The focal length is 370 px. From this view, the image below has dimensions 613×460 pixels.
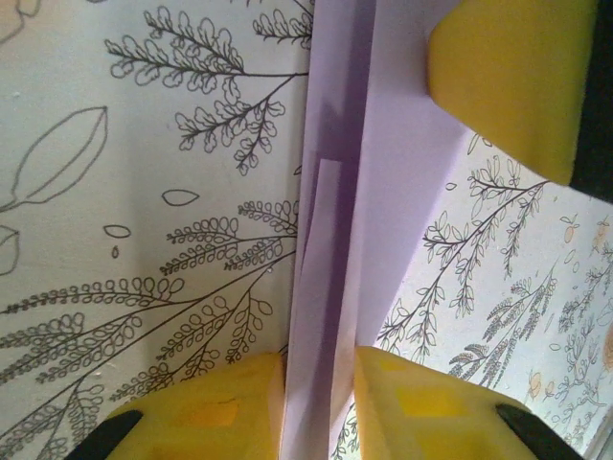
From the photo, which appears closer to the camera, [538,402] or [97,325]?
[97,325]

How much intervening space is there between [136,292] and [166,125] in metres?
0.033

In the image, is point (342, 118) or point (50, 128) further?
point (342, 118)

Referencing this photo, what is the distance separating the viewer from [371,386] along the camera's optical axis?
0.071 m

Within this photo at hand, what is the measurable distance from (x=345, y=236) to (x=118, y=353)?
57mm

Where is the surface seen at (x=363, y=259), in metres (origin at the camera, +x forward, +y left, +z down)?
(0.102, -0.015, 0.008)

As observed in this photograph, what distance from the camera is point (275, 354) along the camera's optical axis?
3.54 inches

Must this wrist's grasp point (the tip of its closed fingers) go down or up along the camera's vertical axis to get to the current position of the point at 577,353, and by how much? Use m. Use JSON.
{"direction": "down", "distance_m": 0.034}

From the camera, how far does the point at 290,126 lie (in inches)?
3.40

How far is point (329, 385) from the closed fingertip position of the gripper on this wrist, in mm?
11

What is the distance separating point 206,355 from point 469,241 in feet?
0.321

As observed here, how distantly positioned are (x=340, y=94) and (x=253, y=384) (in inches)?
2.63

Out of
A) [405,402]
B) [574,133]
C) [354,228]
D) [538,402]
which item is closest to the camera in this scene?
[574,133]

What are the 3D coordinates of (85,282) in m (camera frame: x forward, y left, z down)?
(0.068, 0.041, 0.009)

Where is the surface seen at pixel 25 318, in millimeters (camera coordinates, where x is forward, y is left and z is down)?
(63, 49, 15)

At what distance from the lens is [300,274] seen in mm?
93

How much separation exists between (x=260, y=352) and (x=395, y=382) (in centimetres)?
3.4

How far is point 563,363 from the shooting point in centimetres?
19.9

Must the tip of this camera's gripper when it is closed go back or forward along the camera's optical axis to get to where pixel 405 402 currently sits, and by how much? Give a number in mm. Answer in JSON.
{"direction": "back", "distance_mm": 22}

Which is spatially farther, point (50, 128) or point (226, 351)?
point (226, 351)

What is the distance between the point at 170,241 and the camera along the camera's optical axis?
75 millimetres

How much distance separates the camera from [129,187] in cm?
6.9

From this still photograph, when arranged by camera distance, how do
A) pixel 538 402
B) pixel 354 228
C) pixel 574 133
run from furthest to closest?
pixel 538 402 → pixel 354 228 → pixel 574 133

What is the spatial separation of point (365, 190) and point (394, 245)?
21 mm

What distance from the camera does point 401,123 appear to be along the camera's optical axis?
0.321 feet

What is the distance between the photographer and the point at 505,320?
0.513 ft

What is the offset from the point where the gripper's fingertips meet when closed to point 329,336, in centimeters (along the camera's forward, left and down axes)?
(0.4, -0.3, -0.7)
